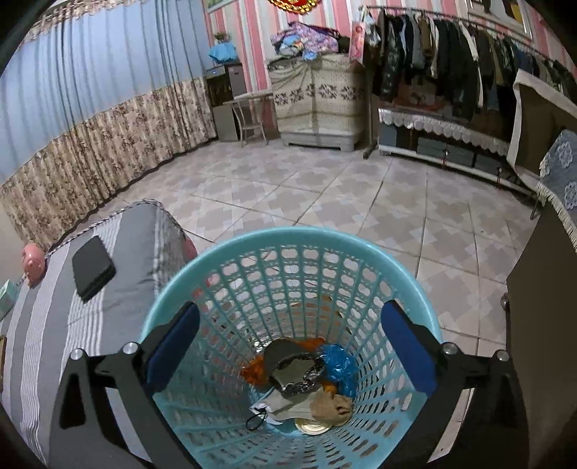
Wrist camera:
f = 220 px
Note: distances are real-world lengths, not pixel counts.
- pixel (221, 238) to pixel (287, 166) dist: 0.9 m
- pixel (221, 238) range from camera: 1.1 m
- viewer distance to pixel (317, 200): 1.2 m
- distance pixel (328, 182) to pixel (265, 411): 1.3 m
- camera depth of pixel (200, 95): 2.3 m
- farther object (pixel (162, 174) | pixel (287, 166)): Pixel (162, 174)
- lens-to-pixel (328, 182) distance: 1.4 m
